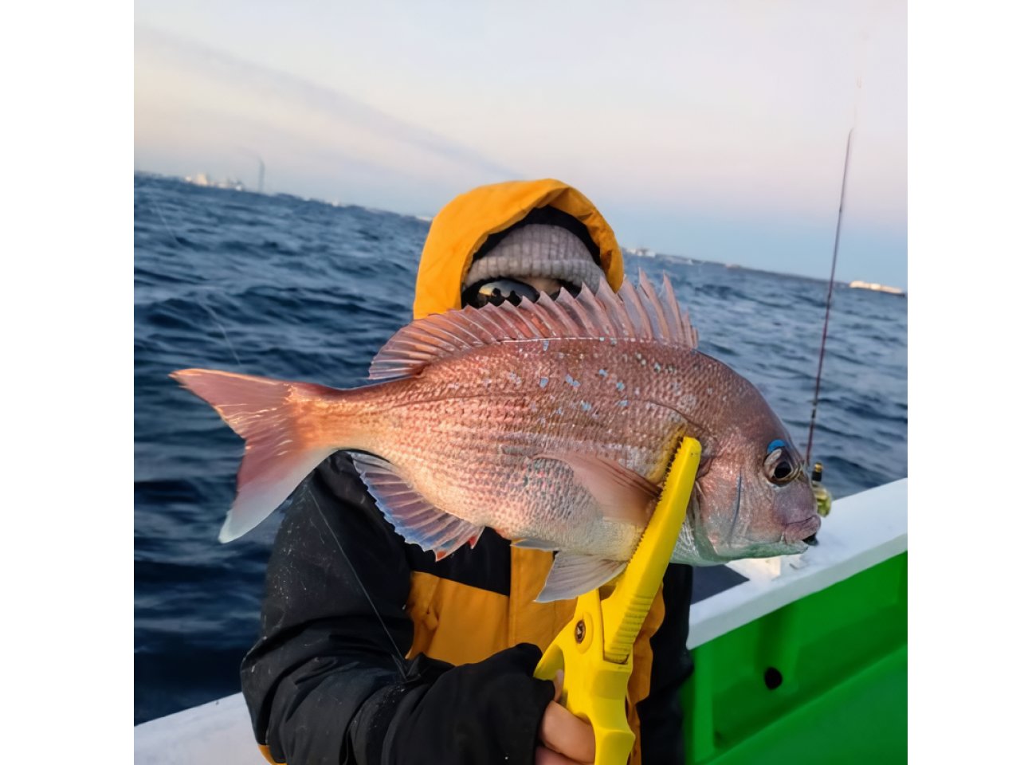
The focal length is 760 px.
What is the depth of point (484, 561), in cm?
113.6
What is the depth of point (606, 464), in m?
0.75
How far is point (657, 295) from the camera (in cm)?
80.3
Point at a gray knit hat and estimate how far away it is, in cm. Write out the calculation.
Location: (539, 257)
Endpoints: (472, 264), (594, 258)
Size in pixels = sqrt((594 - 472)**2 + (264 - 258)**2) = 122 px
Real size ~ 18.8 cm
Depth = focal length * real size / size in pixels = 760 * 18.8 / 122 = 117.1 cm
